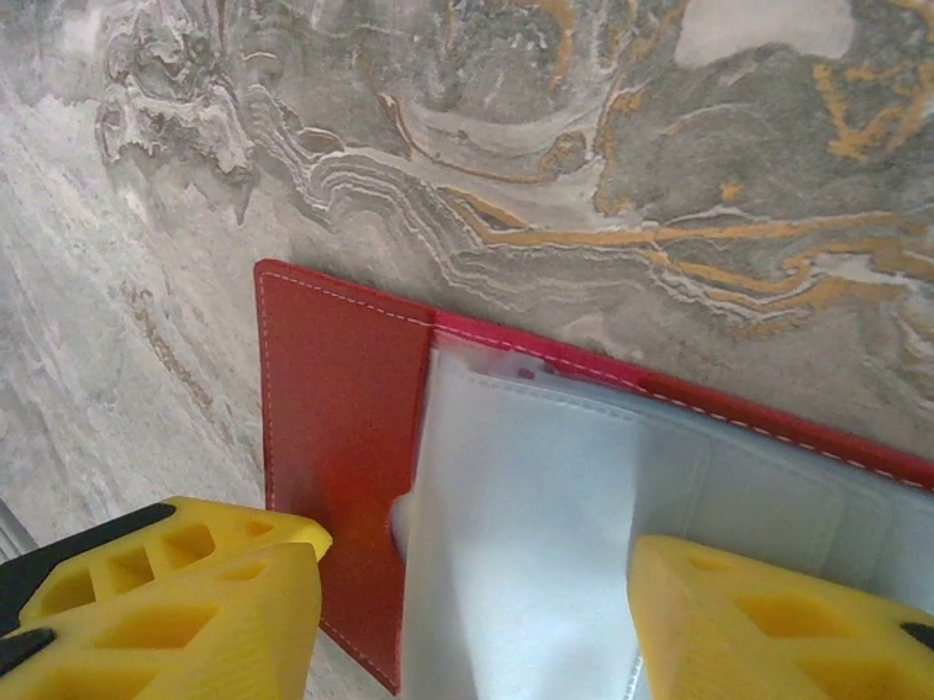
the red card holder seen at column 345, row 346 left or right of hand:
left
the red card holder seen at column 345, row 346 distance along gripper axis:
51 millimetres
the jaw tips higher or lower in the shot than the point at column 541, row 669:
higher
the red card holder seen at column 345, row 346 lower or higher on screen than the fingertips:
higher
